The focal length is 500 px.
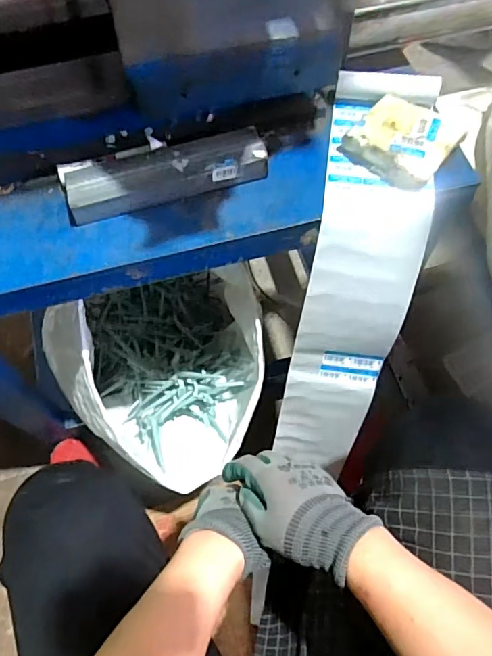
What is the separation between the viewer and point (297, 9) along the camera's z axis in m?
0.473

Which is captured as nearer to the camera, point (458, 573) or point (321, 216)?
point (458, 573)

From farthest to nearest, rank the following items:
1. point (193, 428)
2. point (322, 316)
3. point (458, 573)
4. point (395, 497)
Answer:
point (193, 428), point (322, 316), point (395, 497), point (458, 573)

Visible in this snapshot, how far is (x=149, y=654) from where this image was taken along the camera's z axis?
1.136 ft

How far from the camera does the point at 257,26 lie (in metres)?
0.466

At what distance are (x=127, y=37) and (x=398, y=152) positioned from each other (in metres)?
0.277

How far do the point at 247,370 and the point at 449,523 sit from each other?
47.9 cm

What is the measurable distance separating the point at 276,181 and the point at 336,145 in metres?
0.082

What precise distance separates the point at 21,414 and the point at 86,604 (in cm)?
42.2

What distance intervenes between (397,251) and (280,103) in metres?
0.217

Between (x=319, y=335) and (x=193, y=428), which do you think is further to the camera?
(x=193, y=428)

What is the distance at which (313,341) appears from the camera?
58.6 cm

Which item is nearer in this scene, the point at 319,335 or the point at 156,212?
the point at 156,212

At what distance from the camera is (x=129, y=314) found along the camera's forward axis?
3.143ft

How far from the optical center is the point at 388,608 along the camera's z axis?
1.202ft

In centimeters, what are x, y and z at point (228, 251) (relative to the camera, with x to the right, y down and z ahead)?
(-1.8, -7.9, 51.8)

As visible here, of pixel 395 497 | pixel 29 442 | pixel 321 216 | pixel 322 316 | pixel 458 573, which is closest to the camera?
pixel 458 573

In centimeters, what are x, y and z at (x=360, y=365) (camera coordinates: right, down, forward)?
(14.0, 4.6, 60.7)

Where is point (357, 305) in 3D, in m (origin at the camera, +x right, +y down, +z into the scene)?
(0.123, -0.025, 0.553)

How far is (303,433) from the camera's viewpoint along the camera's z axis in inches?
26.79

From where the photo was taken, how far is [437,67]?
5.714ft

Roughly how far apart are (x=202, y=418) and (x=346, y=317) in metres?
0.356

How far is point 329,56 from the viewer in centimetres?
49.0
